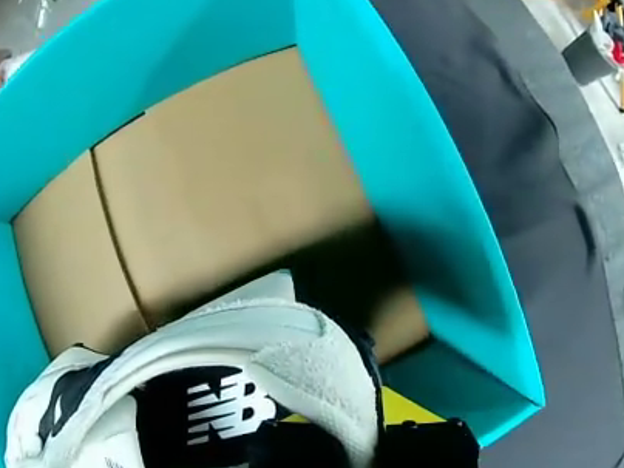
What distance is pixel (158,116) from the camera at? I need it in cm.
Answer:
25.2cm
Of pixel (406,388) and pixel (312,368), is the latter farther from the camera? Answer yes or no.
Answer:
No
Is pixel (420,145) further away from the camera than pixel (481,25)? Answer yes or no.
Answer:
No
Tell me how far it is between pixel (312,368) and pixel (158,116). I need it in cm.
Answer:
26.0cm
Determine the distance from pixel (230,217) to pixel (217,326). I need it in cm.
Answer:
16.0cm
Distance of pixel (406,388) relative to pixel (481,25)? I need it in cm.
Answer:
37.0cm
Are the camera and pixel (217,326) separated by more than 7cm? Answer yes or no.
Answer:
Yes
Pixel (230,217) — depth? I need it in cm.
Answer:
24.7cm
